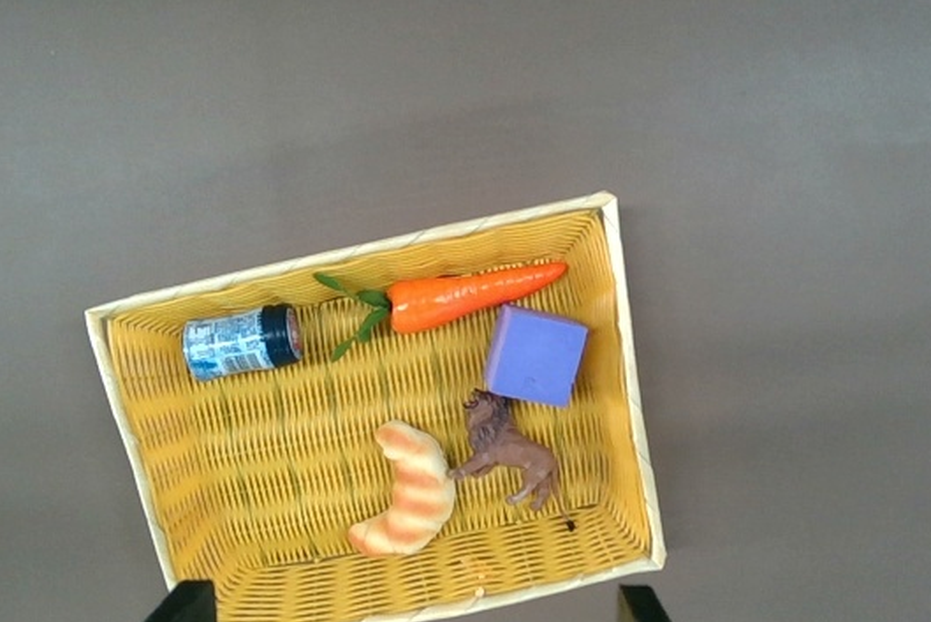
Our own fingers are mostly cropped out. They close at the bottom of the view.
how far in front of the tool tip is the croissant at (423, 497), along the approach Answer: Only counting the approach direction, the croissant at (423, 497) is forward of the fingertip plane by 38cm.
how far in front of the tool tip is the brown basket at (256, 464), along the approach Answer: Only counting the approach direction, the brown basket at (256, 464) is forward of the fingertip plane by 40cm.
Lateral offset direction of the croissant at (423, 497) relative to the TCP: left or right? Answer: From the hand's current position, the croissant at (423, 497) is to the left.
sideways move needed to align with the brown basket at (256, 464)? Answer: To be in line with the brown basket at (256, 464), the fingertips should slide 16cm left.
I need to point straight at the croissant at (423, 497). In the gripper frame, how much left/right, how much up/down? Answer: The sideways and vertical offset from the gripper's axis to the croissant at (423, 497) is 2cm left and 10cm down.
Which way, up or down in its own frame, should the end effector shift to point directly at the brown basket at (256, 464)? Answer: In the gripper's frame, the vertical direction toward the brown basket at (256, 464) is down.
